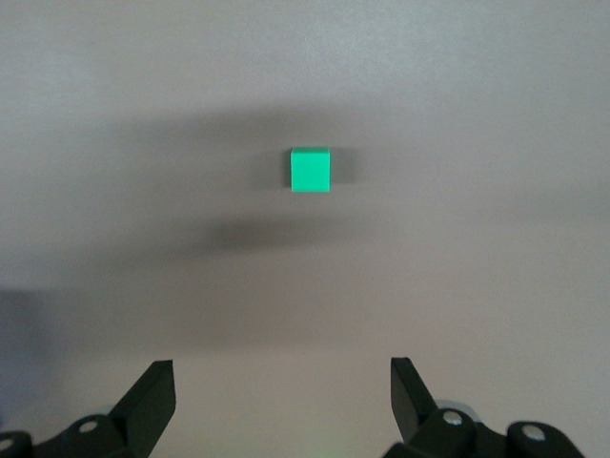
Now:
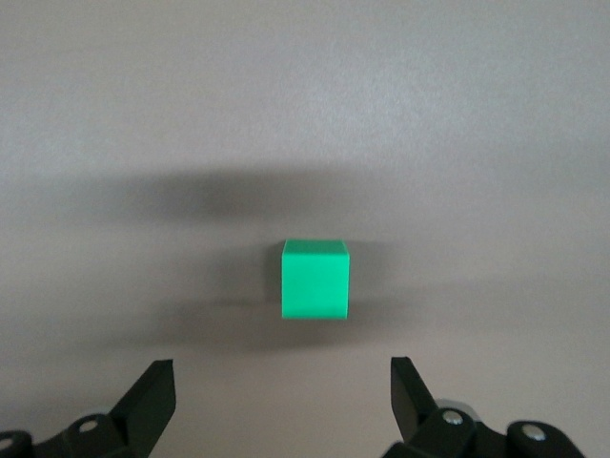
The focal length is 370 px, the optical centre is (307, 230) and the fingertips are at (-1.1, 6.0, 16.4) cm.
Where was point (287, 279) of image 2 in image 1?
[296, 177]
